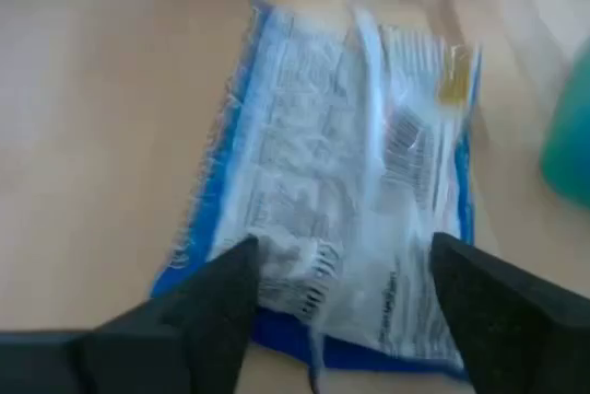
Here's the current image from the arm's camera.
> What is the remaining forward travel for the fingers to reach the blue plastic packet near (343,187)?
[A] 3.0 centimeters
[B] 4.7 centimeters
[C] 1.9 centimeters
A
